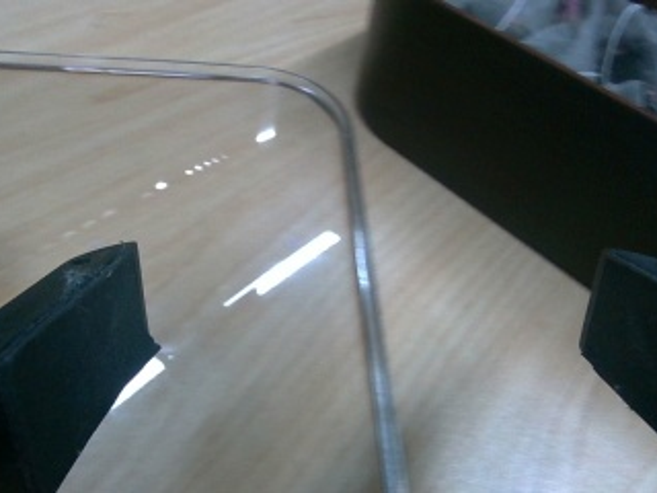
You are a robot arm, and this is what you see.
Relative to the camera, the surface at column 284, row 235 sits at a depth of 16.0 centimeters.
When the surface at column 384, row 220 and the surface at column 214, row 327 are compared by distance to the camera, the closer is the surface at column 214, row 327.
The real-world distance between the surface at column 185, row 235 and the surface at column 384, row 220 is approximately 7.3 centimeters.
Seen from the camera, the surface at column 553, row 218 lies at a depth of 15.5 centimeters.
In terms of distance to the camera, between the surface at column 185, row 235 and the surface at column 308, row 459 the larger belongs to the surface at column 185, row 235.
